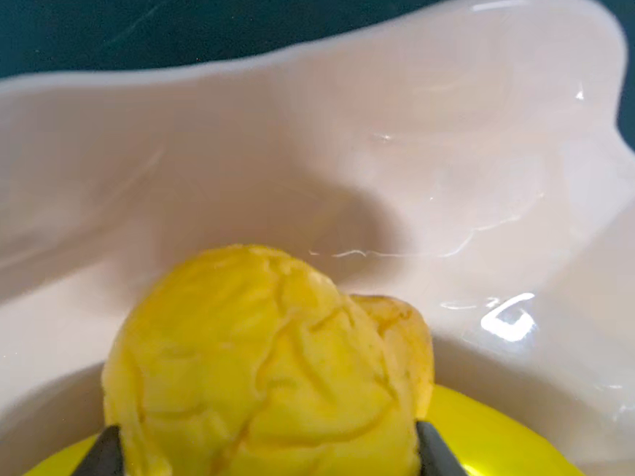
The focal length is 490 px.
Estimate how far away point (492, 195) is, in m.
0.13
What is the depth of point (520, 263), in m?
0.14
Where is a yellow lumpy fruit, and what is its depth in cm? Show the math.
Pixel: (254, 376)
Endpoints: (121, 434), (416, 446)
Size in pixels = sqrt((416 - 121)^2 + (446 - 434)^2) = 295 px
Physical size: about 5.0 cm
Depth = focal length * physical size / size in pixels = 490 * 5.0 / 295 = 8.3 cm
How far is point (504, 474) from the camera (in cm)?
13.8
